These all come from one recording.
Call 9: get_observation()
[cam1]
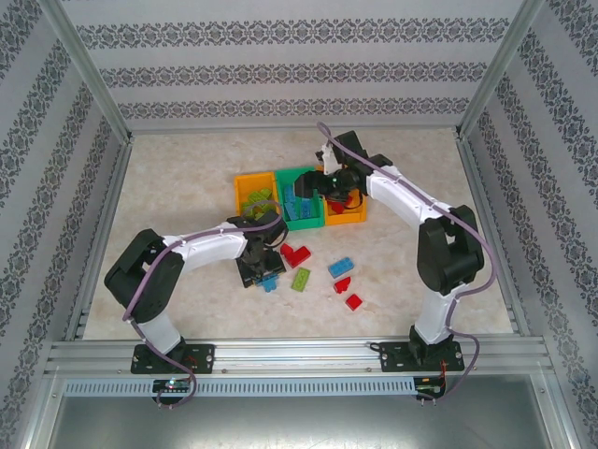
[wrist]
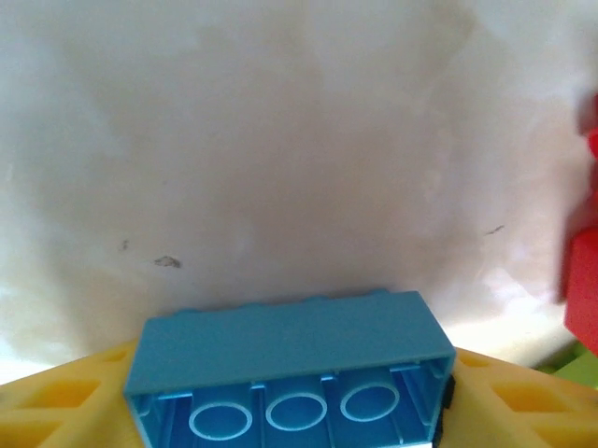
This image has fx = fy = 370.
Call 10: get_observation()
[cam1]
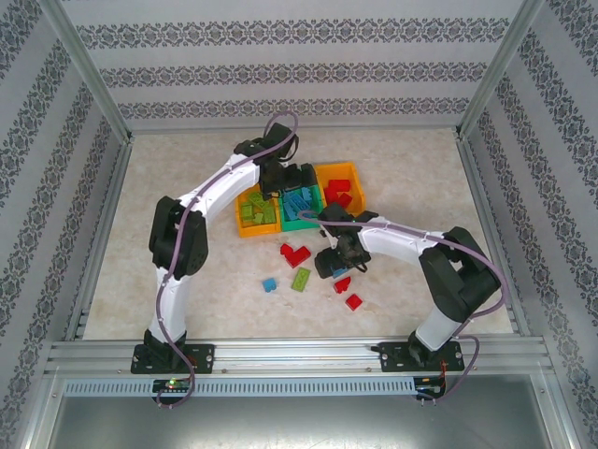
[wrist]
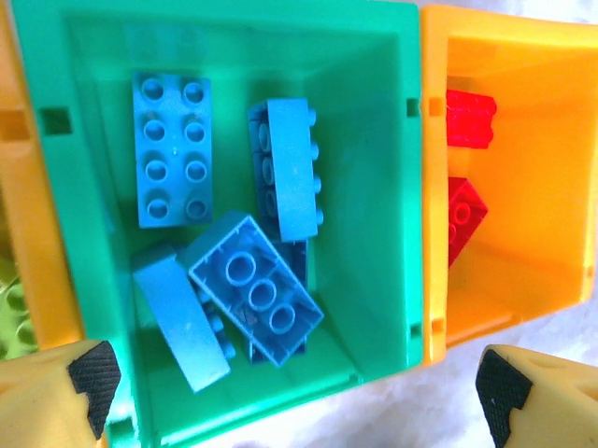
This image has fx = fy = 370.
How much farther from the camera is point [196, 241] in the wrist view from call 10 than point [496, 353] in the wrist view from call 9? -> 1.4 inches.
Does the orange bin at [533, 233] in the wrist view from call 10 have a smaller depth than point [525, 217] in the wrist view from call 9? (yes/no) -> No.
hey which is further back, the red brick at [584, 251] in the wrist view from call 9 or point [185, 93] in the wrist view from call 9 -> The red brick at [584, 251] in the wrist view from call 9.
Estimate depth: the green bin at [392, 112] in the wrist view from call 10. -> About 5.3 inches.
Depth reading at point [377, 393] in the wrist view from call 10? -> About 10.2 inches.
